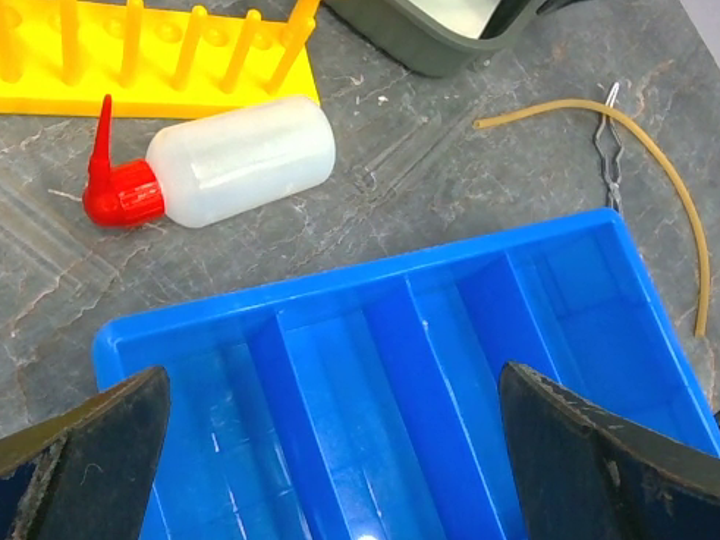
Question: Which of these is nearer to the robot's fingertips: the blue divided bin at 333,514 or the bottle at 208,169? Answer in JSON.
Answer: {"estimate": "blue divided bin"}

